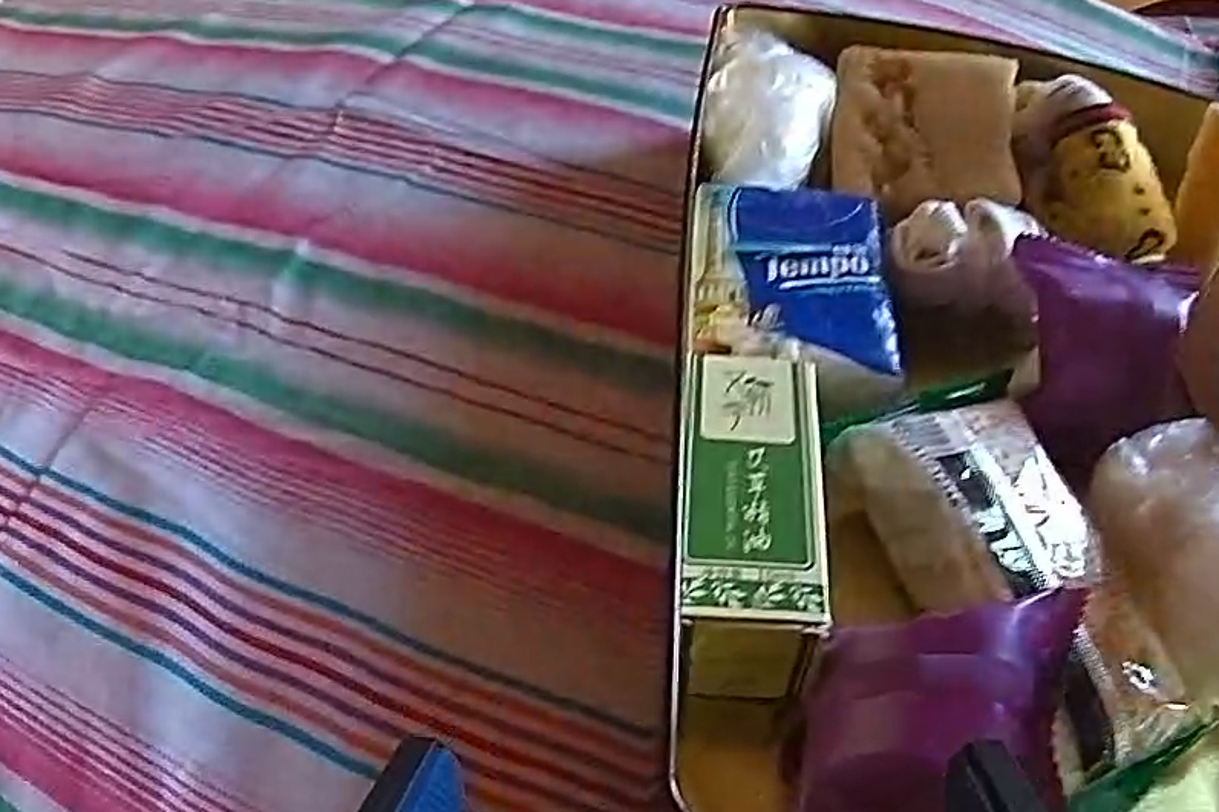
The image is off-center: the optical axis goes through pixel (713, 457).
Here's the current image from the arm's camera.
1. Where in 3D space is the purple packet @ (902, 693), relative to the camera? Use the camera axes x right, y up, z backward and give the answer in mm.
[35, -33, -156]
